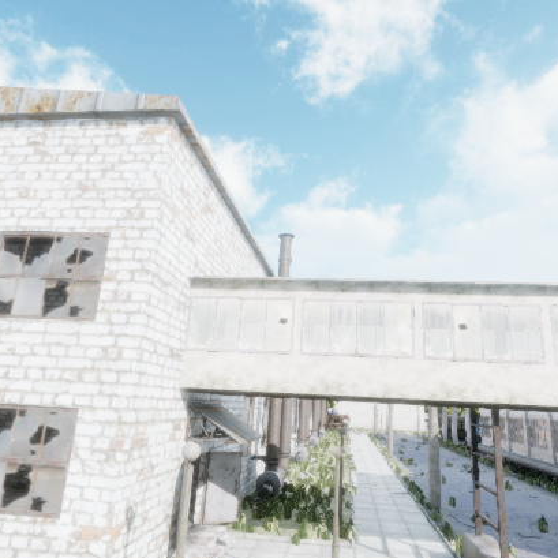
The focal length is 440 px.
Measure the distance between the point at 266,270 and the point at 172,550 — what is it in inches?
559

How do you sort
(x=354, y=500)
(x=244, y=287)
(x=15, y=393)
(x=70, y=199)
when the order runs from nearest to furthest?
1. (x=15, y=393)
2. (x=70, y=199)
3. (x=244, y=287)
4. (x=354, y=500)

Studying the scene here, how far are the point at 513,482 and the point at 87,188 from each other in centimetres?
3029

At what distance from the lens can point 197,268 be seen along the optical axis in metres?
13.0

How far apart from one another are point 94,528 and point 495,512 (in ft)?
58.8

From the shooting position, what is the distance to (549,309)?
1091 cm

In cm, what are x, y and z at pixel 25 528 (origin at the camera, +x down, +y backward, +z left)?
(496, -886, 501)

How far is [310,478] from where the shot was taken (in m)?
24.2

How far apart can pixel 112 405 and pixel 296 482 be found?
17010mm

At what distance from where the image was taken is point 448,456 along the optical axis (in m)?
42.8

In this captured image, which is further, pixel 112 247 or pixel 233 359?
pixel 233 359

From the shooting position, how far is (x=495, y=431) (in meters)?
10.9

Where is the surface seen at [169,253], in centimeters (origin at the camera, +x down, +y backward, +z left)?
(-63, -1110, 271)

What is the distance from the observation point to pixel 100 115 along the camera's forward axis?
1134 cm

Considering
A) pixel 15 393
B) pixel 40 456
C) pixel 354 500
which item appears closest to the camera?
pixel 15 393

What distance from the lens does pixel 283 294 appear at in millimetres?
12129

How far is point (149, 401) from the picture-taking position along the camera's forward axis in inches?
398

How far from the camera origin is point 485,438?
150 feet

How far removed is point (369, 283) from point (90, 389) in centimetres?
724

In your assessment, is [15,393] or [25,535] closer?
[25,535]

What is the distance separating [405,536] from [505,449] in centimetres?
3089

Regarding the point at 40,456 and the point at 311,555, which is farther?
the point at 40,456

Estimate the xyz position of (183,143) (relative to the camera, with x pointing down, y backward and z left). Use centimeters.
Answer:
(-360, -1187, 253)
